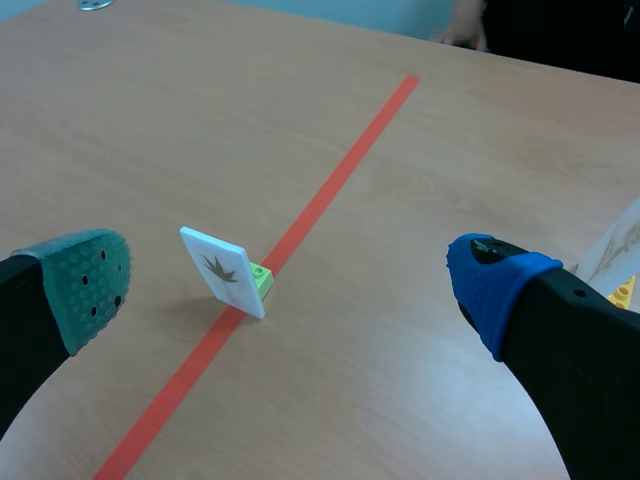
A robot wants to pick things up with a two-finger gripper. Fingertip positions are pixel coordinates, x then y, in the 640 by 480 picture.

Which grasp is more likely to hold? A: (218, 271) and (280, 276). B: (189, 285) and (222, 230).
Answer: B

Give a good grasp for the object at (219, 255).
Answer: [[199, 291], [240, 235]]

